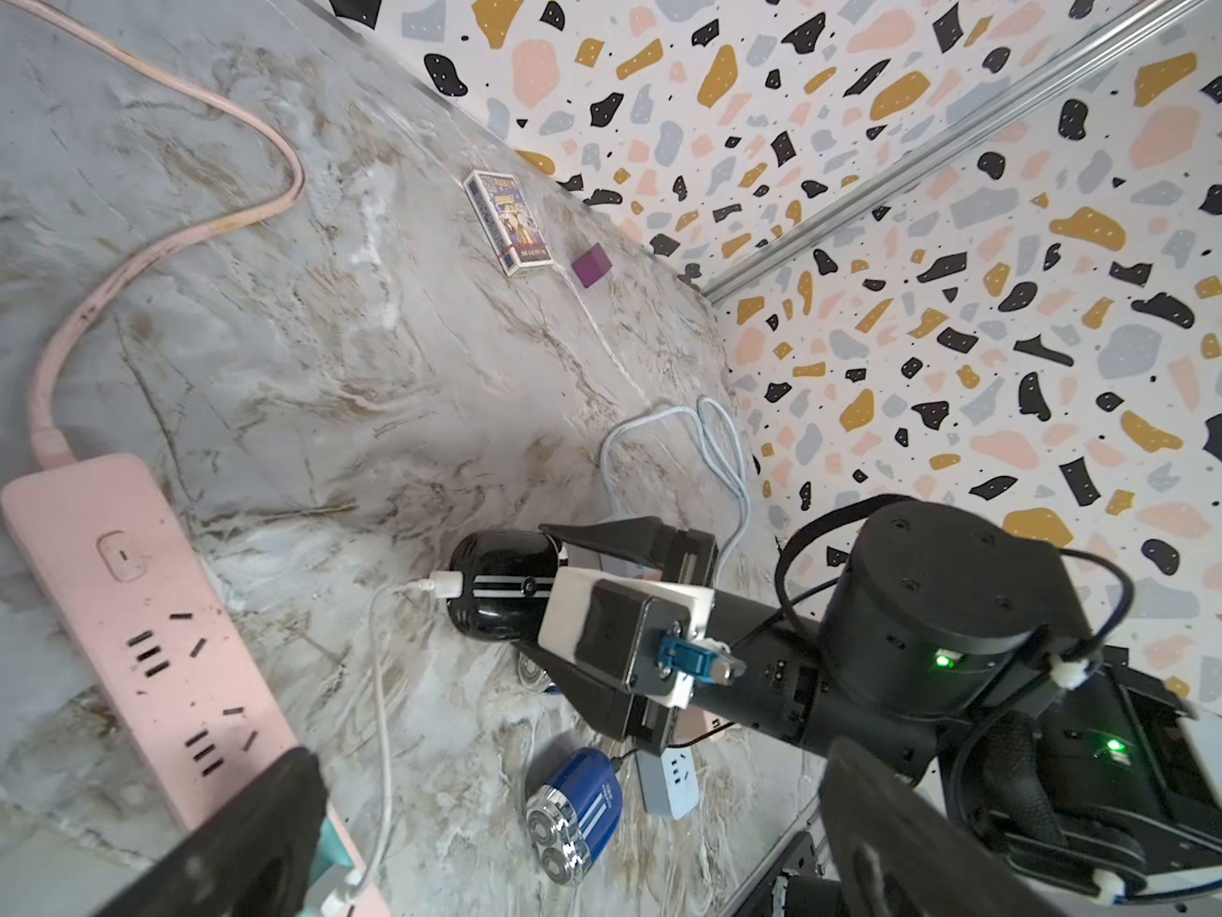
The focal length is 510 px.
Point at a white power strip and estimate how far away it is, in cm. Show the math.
Pixel: (669, 775)
Edge pixels: (641, 788), (696, 778)
Span in pixels = sqrt((696 - 641)**2 + (788 - 778)**2) = 56 px
Actual span ~ 4.5 cm
Distance = focal length * actual span / span in pixels = 510 * 4.5 / 56 = 41.0 cm
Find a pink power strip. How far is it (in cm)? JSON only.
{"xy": [88, 517], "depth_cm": 19.1}
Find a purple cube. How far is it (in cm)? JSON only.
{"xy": [593, 262], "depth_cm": 56.1}
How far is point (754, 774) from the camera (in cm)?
53.5
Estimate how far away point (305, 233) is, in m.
0.33
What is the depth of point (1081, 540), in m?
0.61
